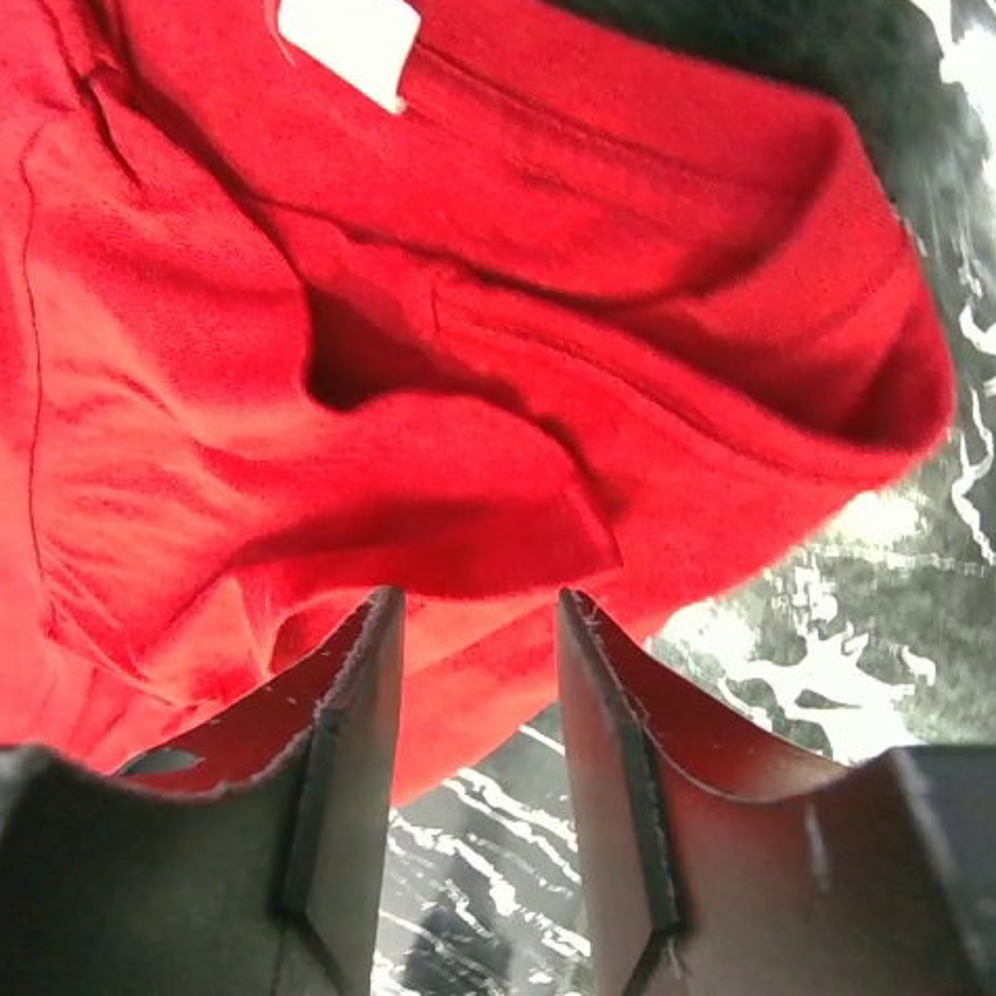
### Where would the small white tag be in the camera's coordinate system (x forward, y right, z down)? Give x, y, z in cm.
[14.5, -2.3, -8.4]

